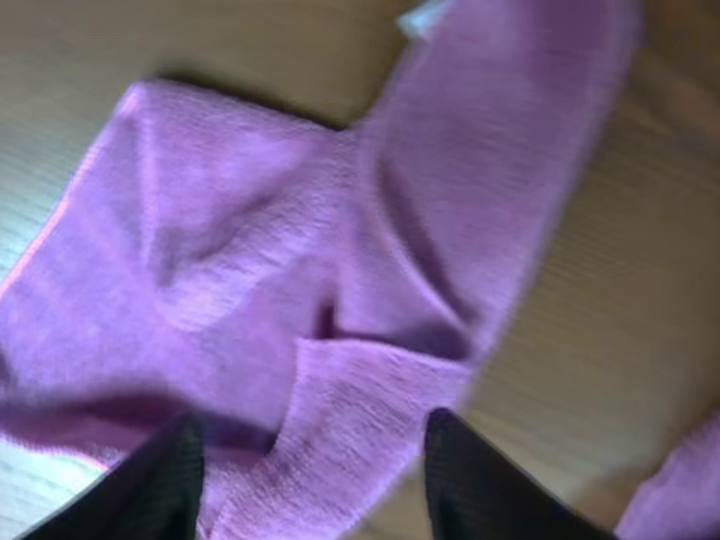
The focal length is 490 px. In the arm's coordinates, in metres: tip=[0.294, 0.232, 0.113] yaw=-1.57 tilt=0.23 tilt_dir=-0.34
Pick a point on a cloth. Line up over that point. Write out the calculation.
Cloth: pixel (267, 279)
Spot straight below the gripper: (288, 290)
Gap right in the picture ~ -0.009 m
Gap up in the picture ~ 0.006 m
Picture right, in the arm's axes = (cos(yaw), sin(yaw)) = (cos(-1.57), sin(-1.57)) = (0.001, -1.000)
Picture up, in the arm's axes = (-sin(yaw), cos(yaw)) = (1.000, 0.001)
Move = gap right * picture right + gap up * picture up = -0.009 * (0.001, -1.000) + 0.006 * (1.000, 0.001) = (0.006, 0.009) m
Target = tip + move = (0.294, 0.232) + (0.006, 0.009) = (0.300, 0.241) m
Distance to move = sqrt(0.006**2 + 0.009**2) = 0.011 m
Lined up to begin with (within 0.02 m)? 0.011 < 0.02, so yes
